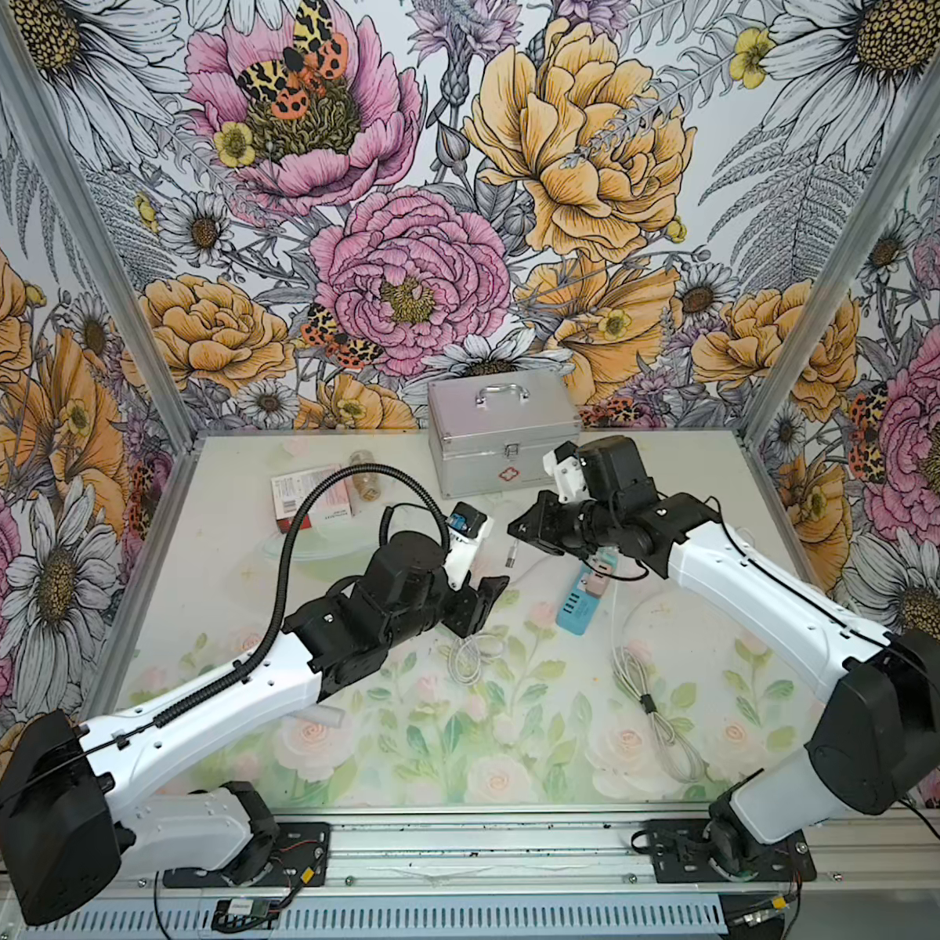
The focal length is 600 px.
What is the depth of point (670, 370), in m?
1.168
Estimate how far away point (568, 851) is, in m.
0.771
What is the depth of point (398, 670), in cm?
91.5
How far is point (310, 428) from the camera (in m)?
1.273
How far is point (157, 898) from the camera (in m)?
0.726
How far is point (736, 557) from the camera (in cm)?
54.7
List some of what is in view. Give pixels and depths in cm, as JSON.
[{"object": "aluminium rail frame", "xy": [449, 879], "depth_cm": 74.3}]
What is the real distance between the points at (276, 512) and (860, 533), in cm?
97.7
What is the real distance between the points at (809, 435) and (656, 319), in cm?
35.9
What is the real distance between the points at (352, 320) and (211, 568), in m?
0.504
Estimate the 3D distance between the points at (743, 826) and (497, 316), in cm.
82.8
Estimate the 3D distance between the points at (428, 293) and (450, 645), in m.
0.593
